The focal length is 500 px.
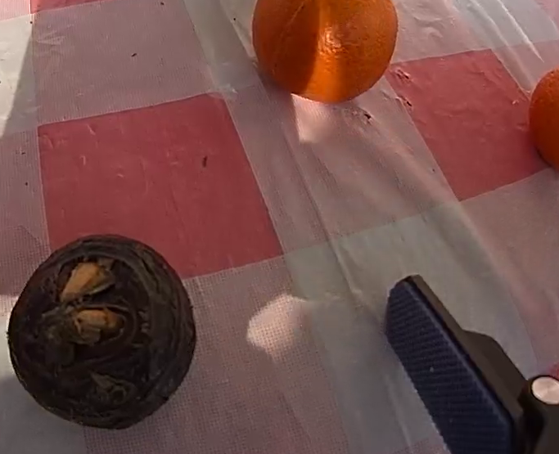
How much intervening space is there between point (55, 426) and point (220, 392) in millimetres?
38

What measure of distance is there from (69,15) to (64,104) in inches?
1.70

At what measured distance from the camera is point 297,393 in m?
0.112

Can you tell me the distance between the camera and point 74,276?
90 mm

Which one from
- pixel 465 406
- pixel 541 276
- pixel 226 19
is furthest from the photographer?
pixel 226 19

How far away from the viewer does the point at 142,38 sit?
15.5 cm

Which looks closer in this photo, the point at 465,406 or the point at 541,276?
the point at 465,406

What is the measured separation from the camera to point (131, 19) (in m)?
0.158

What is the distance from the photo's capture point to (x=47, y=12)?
15.5cm

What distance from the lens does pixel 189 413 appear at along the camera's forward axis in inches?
4.17

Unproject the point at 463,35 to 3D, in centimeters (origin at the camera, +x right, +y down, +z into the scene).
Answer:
(7.6, -7.2, 18.2)

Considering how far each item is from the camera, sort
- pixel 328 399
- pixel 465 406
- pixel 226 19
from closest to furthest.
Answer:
pixel 465 406 < pixel 328 399 < pixel 226 19

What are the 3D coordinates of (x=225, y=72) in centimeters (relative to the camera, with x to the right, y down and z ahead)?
(-1.6, -4.8, 15.3)

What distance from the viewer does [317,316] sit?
12.1cm

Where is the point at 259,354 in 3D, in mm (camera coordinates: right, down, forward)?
(-4, 30, 115)

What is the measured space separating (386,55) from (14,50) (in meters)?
0.121

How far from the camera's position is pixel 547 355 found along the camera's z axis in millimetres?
125

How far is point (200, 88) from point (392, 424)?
10.9 cm

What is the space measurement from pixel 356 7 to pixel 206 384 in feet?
0.333

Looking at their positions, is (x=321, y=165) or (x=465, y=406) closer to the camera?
(x=465, y=406)

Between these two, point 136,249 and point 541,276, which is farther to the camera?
point 541,276

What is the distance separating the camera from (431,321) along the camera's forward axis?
99 millimetres

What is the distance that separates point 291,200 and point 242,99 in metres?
0.037
